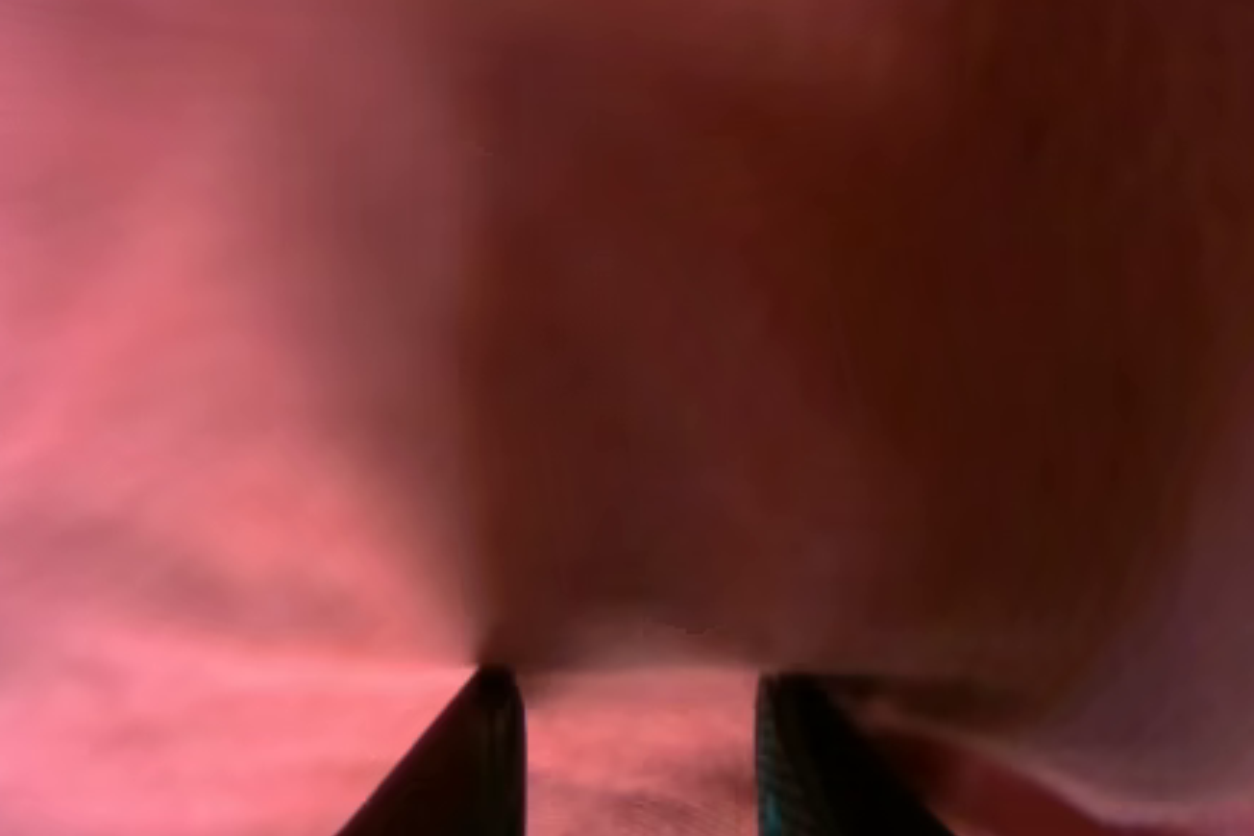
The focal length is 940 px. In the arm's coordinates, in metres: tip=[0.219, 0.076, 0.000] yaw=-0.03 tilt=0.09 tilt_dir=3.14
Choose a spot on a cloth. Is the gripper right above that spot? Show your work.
Cloth: pixel (652, 286)
Where the gripper would land: (639, 686)
Error right in the picture ≈ 0.001 m
Error up in the picture ≈ 0.046 m
Picture right, in the arm's axes = (cos(yaw), sin(yaw)) = (cos(-0.03), sin(-0.03)) = (1.000, -0.030)
Picture up, in the arm's axes = (-sin(yaw), cos(yaw)) = (0.030, 1.000)
Move = error right × picture right + error up × picture up = 0.001 × (1.000, -0.030) + 0.046 × (0.030, 1.000) = (0.002, 0.046) m
New position = tip + move = (0.219, 0.076) + (0.002, 0.046) = (0.221, 0.122) m
Distance to move = √(0.002² + 0.046²) = 0.046 m
Lined up (within 0.02 m)? 0.046 ≥ 0.02, so no
